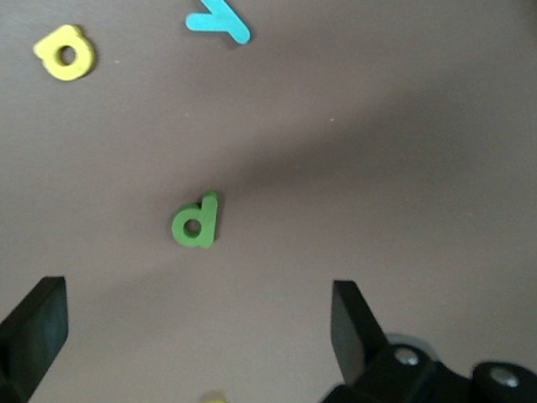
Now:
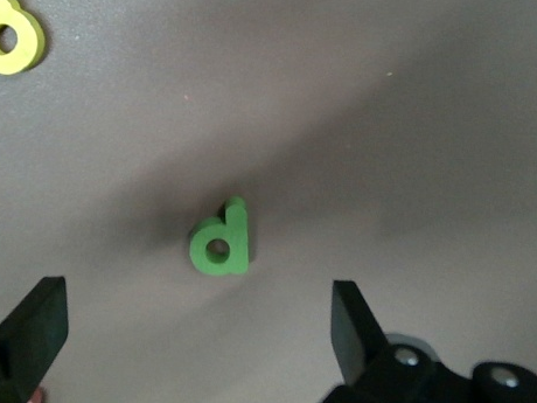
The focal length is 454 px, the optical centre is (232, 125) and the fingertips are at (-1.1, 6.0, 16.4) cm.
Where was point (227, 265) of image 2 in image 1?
[197, 240]
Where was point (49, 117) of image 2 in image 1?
[86, 114]
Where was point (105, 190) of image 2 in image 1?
[117, 173]
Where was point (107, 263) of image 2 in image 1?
[108, 227]
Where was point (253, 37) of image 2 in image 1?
[241, 81]
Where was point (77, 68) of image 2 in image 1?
[113, 82]
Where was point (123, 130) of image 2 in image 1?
[138, 131]
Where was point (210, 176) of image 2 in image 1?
[195, 173]
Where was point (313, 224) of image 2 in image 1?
[265, 219]
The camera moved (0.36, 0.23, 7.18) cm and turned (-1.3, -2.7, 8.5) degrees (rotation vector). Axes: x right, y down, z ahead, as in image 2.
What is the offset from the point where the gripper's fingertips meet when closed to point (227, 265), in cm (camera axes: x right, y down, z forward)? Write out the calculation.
Match in image 1: (197, 240)
Lens distortion: small
Corrected for the turn = (197, 240) rotated by (1.3, 2.7, -8.5) degrees = (235, 231)
Parallax in y = 231 − 265 = -34 px
Pixels from centre = 231 − 125 = 106 px
Depth = (focal length × move down − pixels from centre × move ahead) / parallax = (454 × 0.23 − 106 × 7.18) / (-34) = (104.42 − 761.08) / (-34) = -656.66 / (-34) = 19.3 cm
Right of the camera = (x − centre x) × depth / focal length = (227 − 232) × 19.3 / 454 = -0.2 cm
Down from the camera = (y − centre y) × depth / focal length = (265 − 125) × 19.3 / 454 = 6.0 cm
Offset = (right, down, depth) − fingertips = (-0.2, 6.0, 19.3) − (-1.1, 6.0, 16.4) = (0.9, 0.0, 2.9) cm
Is that point where the fingertips would close? no
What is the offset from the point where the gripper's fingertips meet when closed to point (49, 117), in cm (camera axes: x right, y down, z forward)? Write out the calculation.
Match in image 1: (86, 114)
Lens distortion: small
Corrected for the turn = (86, 114) rotated by (1.3, 2.7, -8.5) degrees = (108, 124)
Parallax in x = 108 − 49 = 59 px
Pixels from centre = 108 − 232 = -124 px
Depth = (focal length × move right − pixels from centre × move ahead) / parallax = (454 × 0.36 − (-124) × 7.18) / 59 = (163.44 − (-890.32)) / 59 = 1053.76 / 59 = 17.9 cm
Right of the camera = (x − centre x) × depth / focal length = (49 − 232) × 17.9 / 454 = -7.2 cm
Down from the camera = (y − centre y) × depth / focal length = (117 − 125) × 17.9 / 454 = -0.3 cm
Offset = (right, down, depth) − fingertips = (-7.2, -0.3, 17.9) − (-1.1, 6.0, 16.4) = (-6.1, -6.3, 1.5) cm
Is that point where the fingertips would close? no
